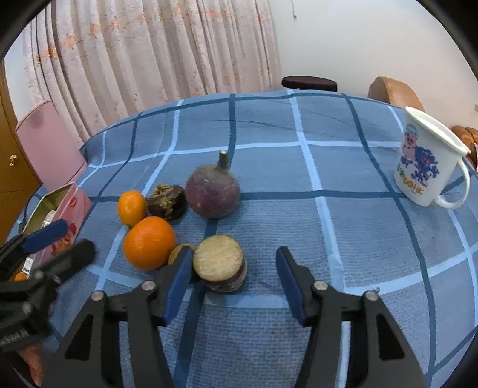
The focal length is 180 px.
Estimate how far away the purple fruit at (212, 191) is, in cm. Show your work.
Real size ≈ 4.9 cm
Endpoints: (202, 165), (222, 217)
Apparent size = √((222 − 202)² + (217 − 165)²) = 56 px
Depth = focal length × real size / apparent size = 180 × 4.9 / 56 = 15.8 cm
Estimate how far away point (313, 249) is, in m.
0.134
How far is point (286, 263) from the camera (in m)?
0.094
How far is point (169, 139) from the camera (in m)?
0.300
